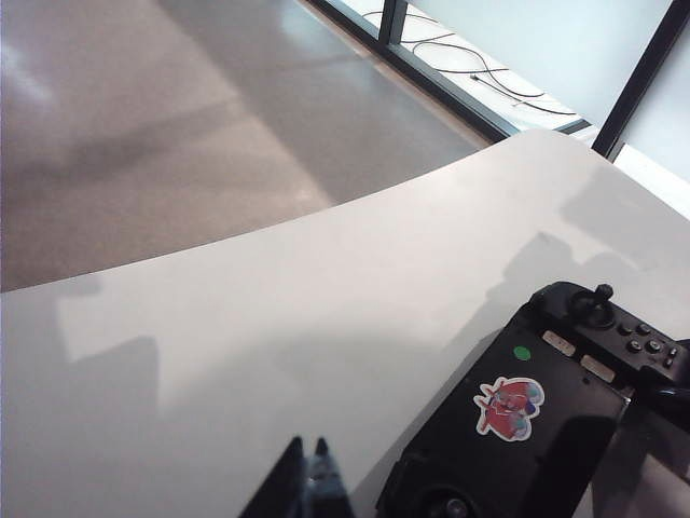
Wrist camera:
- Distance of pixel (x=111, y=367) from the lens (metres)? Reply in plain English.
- From the lens, pixel (x=111, y=367) is about 0.292m away.
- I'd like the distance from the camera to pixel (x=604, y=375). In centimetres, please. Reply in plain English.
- In camera coordinates, pixel (x=604, y=375) has a depth of 30.6cm.
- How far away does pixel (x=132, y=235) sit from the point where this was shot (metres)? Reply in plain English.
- The distance from the camera to pixel (x=132, y=235) is 1.261m.
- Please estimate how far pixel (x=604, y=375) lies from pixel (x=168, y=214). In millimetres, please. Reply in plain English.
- Going straight from pixel (x=604, y=375) to pixel (x=168, y=214) covers 1234mm.
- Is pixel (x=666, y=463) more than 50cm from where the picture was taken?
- no
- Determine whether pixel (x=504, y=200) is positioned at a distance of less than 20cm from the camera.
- no
